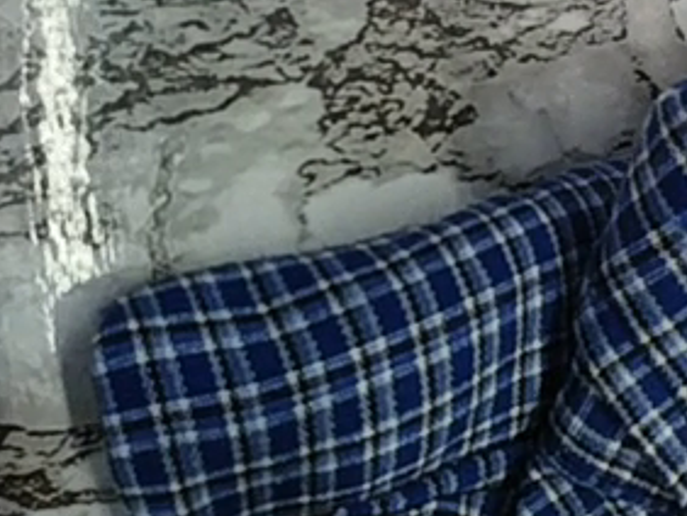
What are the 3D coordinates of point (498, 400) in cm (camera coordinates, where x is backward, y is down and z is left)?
(-11.0, 2.0, -2.1)

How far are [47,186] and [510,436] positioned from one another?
7.1 centimetres

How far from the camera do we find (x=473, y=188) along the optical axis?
0.12 metres

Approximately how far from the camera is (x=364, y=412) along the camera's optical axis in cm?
9.8

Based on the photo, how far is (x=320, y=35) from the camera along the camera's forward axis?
0.11 metres

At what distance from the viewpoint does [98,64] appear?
0.306 feet

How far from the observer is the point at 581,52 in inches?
4.97

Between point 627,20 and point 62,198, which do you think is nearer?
point 62,198

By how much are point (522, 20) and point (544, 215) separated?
1.26 inches

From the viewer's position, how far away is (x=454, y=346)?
0.339 feet

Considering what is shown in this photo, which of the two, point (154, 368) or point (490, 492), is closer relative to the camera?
point (154, 368)

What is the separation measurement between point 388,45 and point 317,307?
1.52 inches

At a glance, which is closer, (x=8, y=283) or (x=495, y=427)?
(x=8, y=283)

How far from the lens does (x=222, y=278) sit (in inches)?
3.85

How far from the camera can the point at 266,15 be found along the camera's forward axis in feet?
0.34

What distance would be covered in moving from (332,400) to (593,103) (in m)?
0.07

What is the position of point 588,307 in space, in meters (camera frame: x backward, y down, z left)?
(-0.106, 0.007, -0.032)

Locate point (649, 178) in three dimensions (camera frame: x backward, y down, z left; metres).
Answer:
(-0.103, -0.010, -0.040)

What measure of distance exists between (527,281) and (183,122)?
49 mm

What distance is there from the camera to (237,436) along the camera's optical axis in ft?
0.31

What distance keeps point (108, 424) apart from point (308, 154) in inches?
1.68
